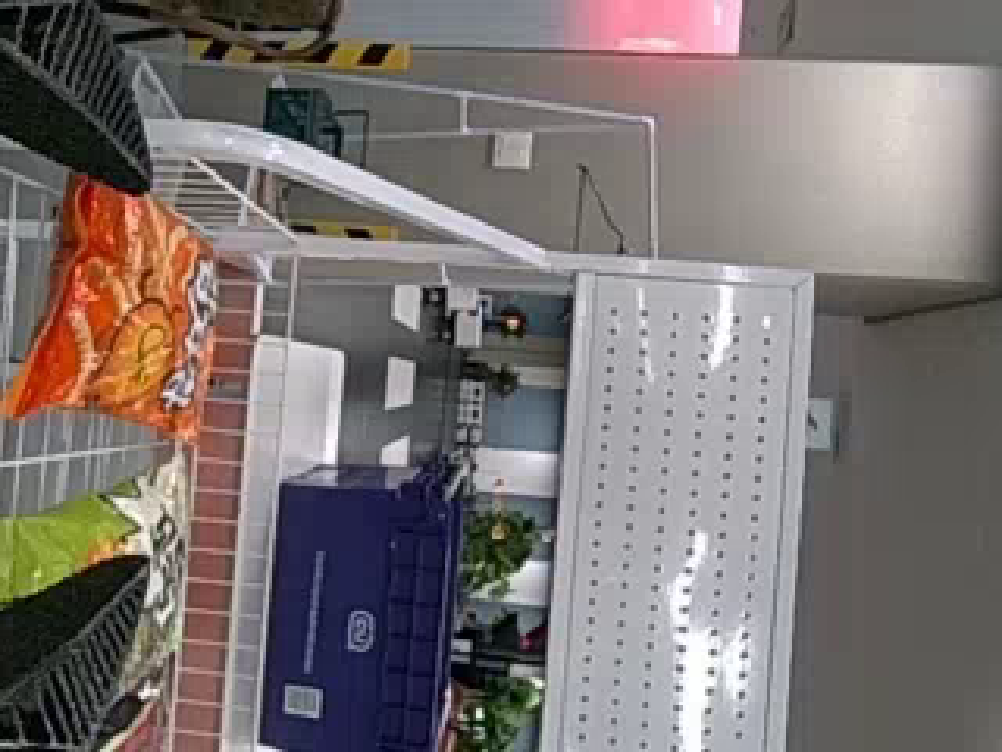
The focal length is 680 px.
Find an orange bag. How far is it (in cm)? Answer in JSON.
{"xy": [120, 358], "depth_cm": 40.9}
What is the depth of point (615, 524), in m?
0.555
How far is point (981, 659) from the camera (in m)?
2.012
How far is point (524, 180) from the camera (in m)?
2.208
